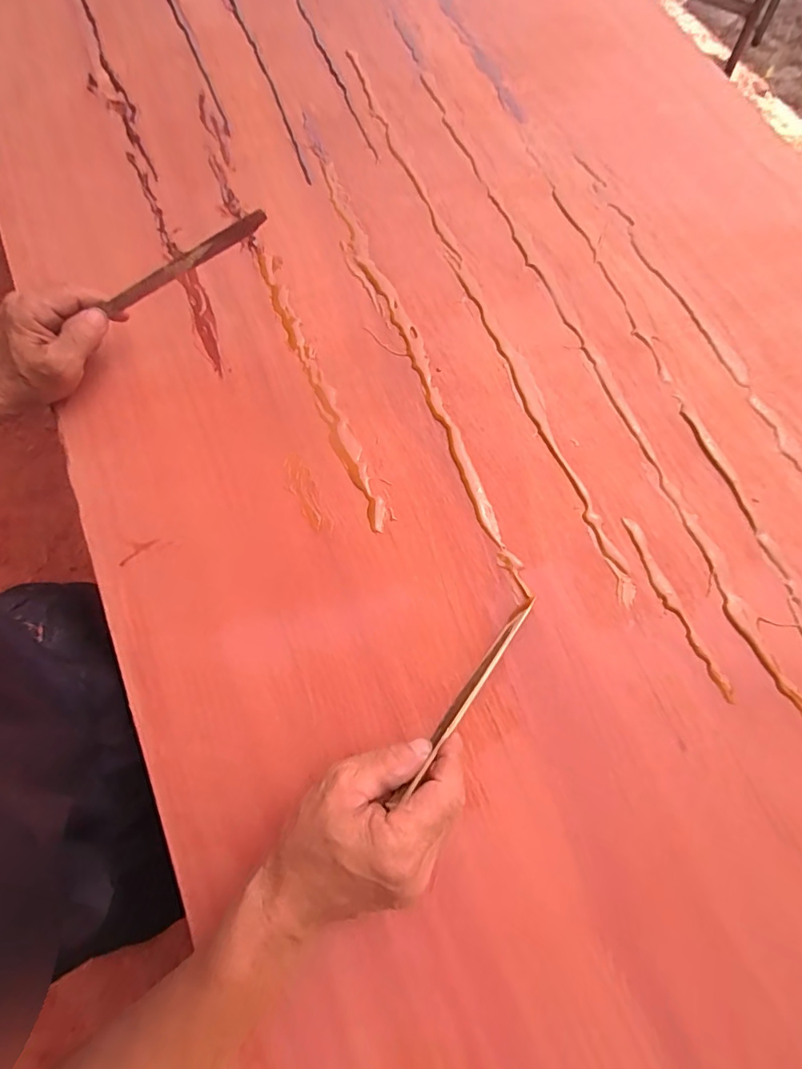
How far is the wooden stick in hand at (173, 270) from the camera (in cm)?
39.8
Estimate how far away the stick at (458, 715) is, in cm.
33.3
